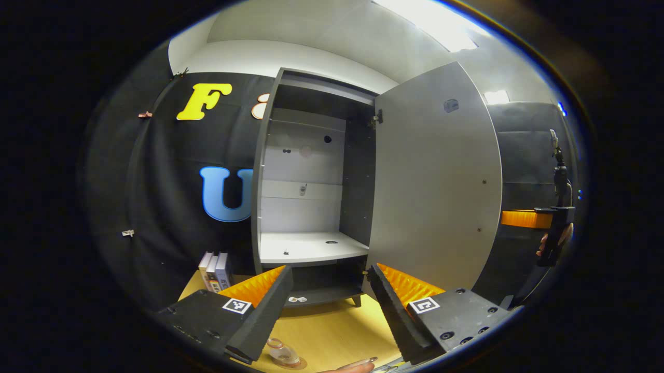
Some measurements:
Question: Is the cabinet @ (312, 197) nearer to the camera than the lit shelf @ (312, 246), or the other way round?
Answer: The lit shelf is closer.

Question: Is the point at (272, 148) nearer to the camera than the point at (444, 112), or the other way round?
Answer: The point at (444, 112) is closer.

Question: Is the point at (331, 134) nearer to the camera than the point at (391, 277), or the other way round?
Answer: The point at (391, 277) is closer.

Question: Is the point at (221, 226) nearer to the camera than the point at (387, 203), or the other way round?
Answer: The point at (387, 203) is closer.

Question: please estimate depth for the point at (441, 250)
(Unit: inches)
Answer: Roughly 10.9 inches from the viewpoint.

